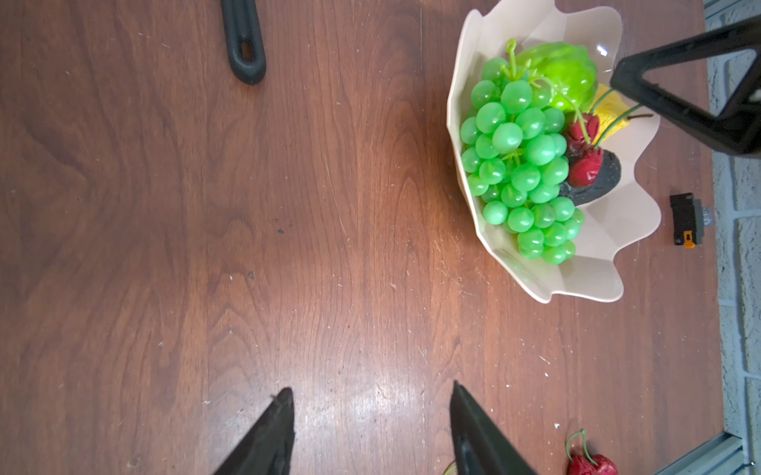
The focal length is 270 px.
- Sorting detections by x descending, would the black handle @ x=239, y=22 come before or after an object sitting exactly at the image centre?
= after
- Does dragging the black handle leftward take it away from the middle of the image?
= yes
